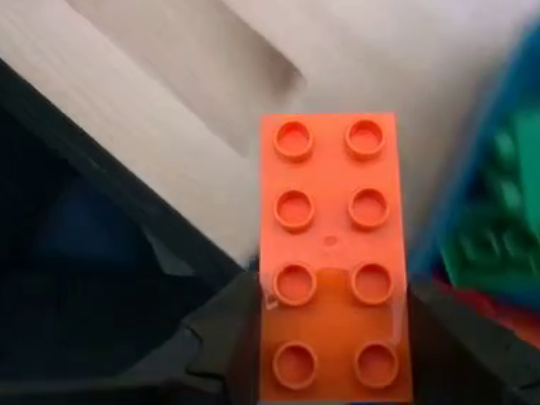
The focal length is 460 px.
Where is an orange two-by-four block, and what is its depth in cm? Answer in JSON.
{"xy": [333, 324], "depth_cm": 9.6}
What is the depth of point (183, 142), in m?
0.218
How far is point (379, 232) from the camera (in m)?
0.101
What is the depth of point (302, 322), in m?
0.097
